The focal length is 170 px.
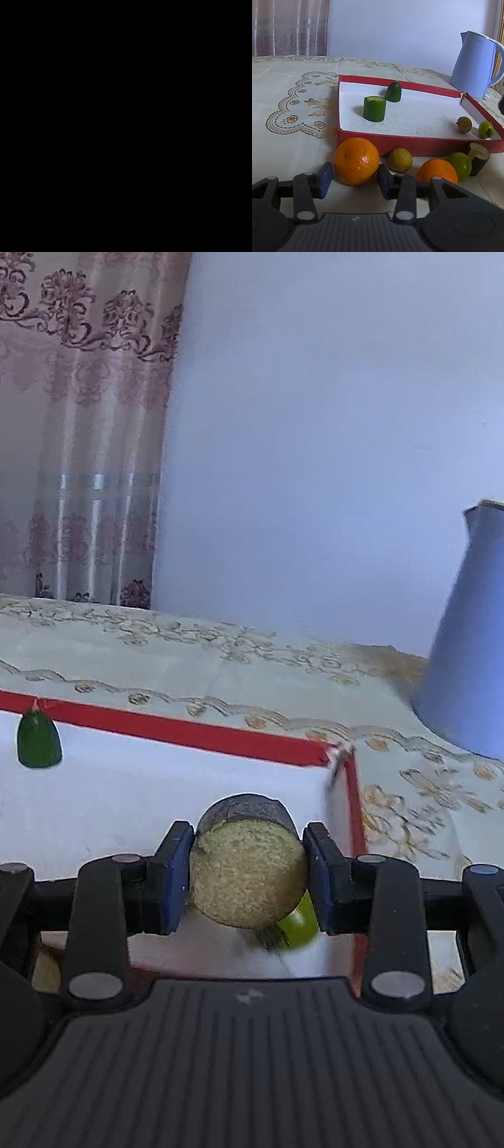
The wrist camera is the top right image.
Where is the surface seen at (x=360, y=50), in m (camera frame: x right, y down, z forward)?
(-0.121, -0.560, 1.163)

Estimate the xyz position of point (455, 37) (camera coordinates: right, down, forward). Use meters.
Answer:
(0.541, -0.585, 0.940)

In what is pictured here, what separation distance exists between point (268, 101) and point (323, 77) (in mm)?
166

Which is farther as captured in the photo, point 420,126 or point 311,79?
point 311,79

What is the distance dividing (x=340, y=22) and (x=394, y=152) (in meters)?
1.25

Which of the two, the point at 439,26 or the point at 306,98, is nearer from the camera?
the point at 306,98

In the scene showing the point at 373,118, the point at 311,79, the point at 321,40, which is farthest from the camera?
the point at 321,40

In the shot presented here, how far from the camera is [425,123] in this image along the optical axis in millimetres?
282

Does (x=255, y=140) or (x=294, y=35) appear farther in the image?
(x=294, y=35)

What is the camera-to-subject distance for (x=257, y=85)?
11.53 inches

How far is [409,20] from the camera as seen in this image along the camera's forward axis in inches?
38.17

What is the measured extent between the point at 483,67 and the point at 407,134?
0.46 meters

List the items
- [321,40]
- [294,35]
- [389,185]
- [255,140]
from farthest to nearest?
1. [321,40]
2. [294,35]
3. [255,140]
4. [389,185]

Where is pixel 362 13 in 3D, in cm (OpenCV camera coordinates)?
(-8.3, -80.7, 100.9)

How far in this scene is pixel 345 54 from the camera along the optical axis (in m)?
1.20

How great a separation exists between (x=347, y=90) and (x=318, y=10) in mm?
1100

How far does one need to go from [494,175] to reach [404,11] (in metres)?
1.12

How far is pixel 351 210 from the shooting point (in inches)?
5.13

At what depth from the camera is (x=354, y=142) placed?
141 mm

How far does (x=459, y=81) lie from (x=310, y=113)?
1.691 feet

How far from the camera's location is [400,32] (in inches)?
40.62

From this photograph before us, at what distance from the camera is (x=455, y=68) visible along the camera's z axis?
55.3 cm

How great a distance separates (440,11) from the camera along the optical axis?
87.0cm
